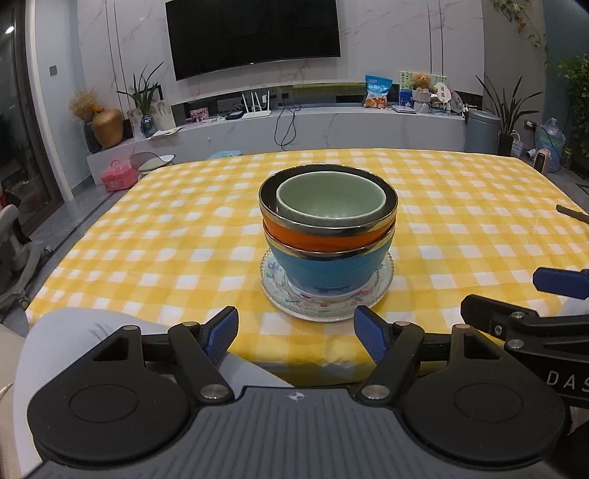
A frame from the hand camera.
3D dist pixel x=449, y=110 to pixel x=412, y=168:
157.0 cm
straight-line distance pixel x=84, y=177 to pixel x=308, y=339:
285.5 cm
depth reading for pixel x=345, y=37:
146.4 cm
larger camera distance pixel x=84, y=177 or pixel x=308, y=339:
pixel x=84, y=177
